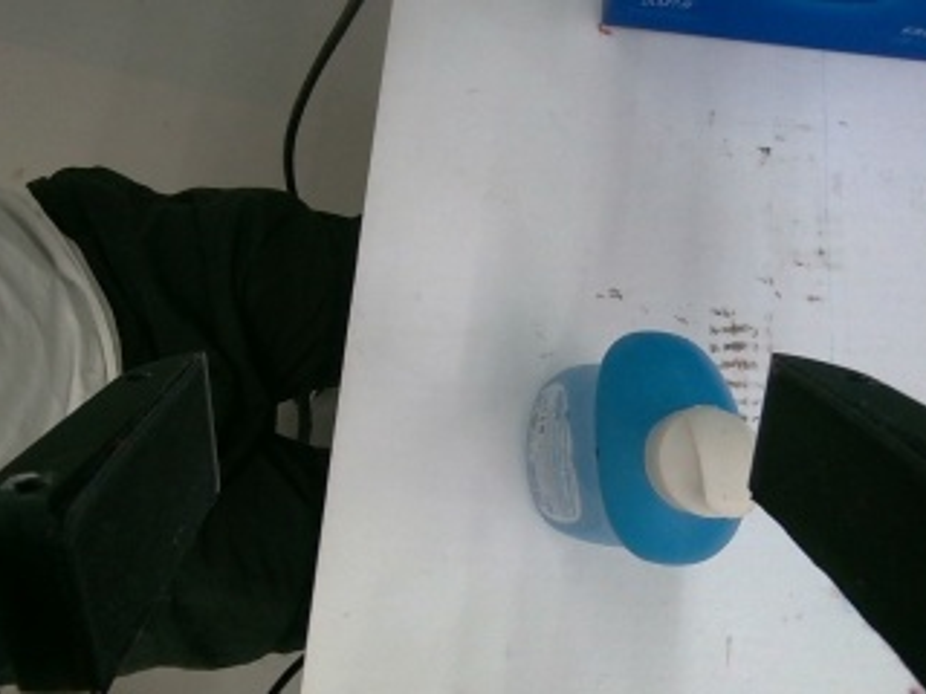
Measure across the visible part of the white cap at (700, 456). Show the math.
True size: about 3.2 cm
Opposite edges: (700, 406), (700, 513)
Size in the image = 513 - 406 = 107 px
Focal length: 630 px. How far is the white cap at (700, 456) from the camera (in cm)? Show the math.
Distance = focal length * true size / size in the image = 630 * 3.2 / 107 = 18.8 cm
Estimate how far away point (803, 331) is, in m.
0.390
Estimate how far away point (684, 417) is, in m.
0.191
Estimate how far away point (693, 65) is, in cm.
42.4
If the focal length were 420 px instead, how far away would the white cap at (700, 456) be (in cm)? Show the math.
Distance = focal length * true size / size in the image = 420 * 3.2 / 107 = 12.6 cm
